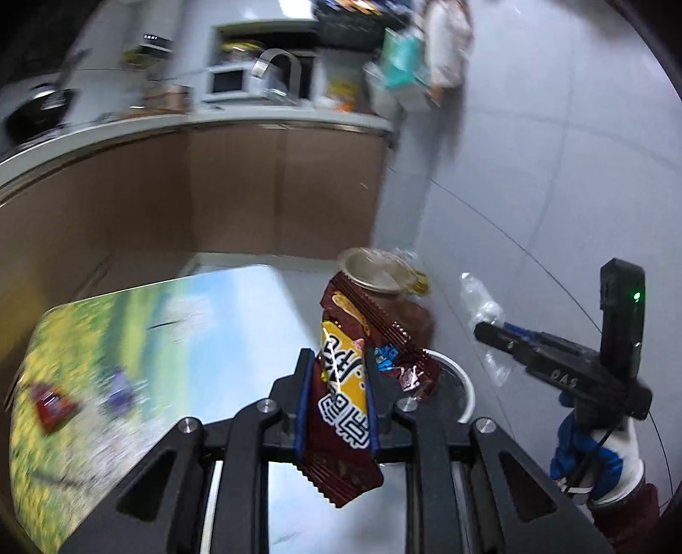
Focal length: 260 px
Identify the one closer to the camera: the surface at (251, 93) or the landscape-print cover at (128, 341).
The landscape-print cover at (128, 341)

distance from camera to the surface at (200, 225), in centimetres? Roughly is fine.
About 115 centimeters

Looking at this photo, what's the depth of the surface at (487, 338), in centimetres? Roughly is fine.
About 18 centimeters

